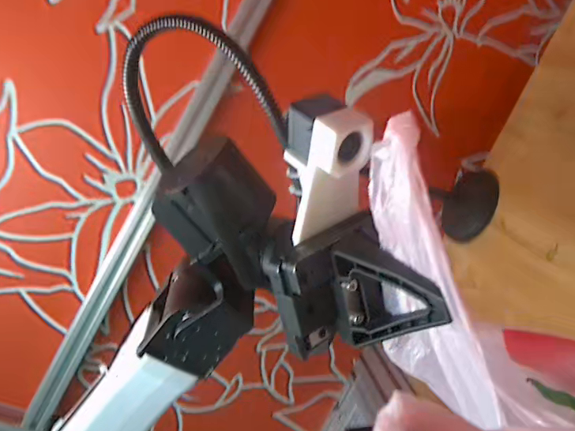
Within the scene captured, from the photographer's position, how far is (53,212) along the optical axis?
2.565 ft

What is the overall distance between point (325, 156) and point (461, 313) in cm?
11.1

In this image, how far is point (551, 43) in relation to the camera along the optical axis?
77.6 cm

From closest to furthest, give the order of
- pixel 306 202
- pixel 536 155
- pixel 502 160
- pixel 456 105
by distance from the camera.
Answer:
1. pixel 306 202
2. pixel 536 155
3. pixel 502 160
4. pixel 456 105

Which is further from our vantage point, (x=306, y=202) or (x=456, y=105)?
(x=456, y=105)

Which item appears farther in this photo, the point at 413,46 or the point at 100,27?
the point at 413,46

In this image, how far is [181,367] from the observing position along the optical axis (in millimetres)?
445

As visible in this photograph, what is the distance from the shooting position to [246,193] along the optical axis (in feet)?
1.31

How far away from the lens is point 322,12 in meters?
0.77

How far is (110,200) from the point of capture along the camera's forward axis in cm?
79.0

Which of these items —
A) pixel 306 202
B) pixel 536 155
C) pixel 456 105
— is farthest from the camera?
pixel 456 105

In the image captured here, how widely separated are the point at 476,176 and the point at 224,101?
15.74 inches

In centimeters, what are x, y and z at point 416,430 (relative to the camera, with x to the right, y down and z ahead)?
(2.4, 3.5, 9.5)

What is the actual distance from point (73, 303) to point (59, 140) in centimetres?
21.5

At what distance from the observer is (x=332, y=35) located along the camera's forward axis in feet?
2.55

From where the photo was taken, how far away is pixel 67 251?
0.80m

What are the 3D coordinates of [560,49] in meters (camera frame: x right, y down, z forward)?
(0.428, -0.244, 0.752)

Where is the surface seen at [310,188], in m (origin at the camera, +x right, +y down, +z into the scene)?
(0.016, -0.017, 0.320)

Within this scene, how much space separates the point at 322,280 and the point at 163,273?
0.55m

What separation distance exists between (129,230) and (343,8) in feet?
1.38

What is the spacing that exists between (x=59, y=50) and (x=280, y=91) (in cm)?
28.2

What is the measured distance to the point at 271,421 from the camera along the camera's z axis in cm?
94.6
